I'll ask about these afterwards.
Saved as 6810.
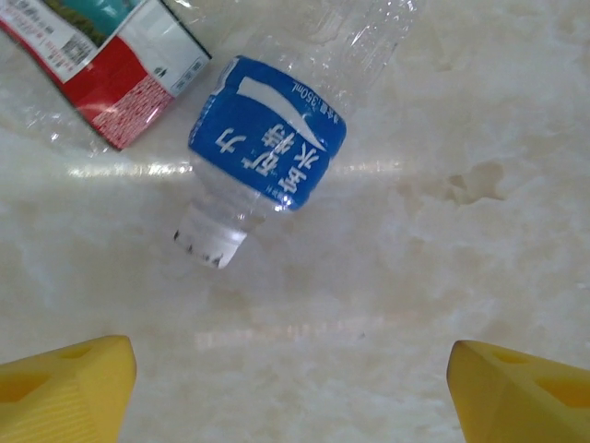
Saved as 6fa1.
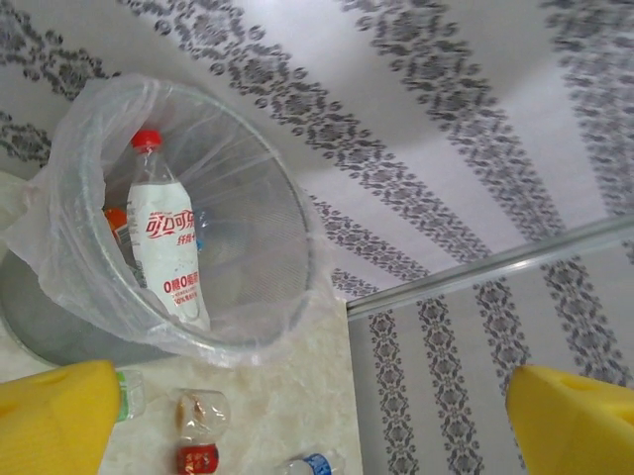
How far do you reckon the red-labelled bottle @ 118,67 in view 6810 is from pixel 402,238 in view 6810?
about 7.3 inches
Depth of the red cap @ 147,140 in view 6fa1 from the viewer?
about 15.7 inches
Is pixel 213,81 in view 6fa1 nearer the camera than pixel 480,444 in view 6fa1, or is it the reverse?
pixel 213,81 in view 6fa1
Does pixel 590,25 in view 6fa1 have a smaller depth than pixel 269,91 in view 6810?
no
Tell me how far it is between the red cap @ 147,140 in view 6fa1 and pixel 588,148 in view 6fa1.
about 22.1 inches
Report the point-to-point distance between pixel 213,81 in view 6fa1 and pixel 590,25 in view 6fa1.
about 14.6 inches
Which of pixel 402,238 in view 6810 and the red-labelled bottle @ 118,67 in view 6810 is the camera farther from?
pixel 402,238 in view 6810
